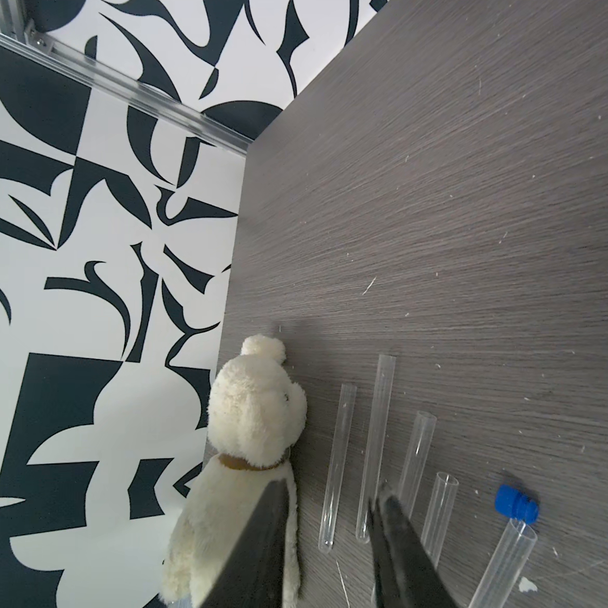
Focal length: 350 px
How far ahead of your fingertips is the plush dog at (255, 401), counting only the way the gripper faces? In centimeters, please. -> 20.1 cm ahead.
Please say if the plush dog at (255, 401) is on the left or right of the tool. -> My answer: left.
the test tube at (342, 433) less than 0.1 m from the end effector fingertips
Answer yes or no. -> no
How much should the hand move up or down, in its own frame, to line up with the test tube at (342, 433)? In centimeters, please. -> Move 18.7 cm down.
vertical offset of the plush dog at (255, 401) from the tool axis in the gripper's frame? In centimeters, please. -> You'd move 14.8 cm down.
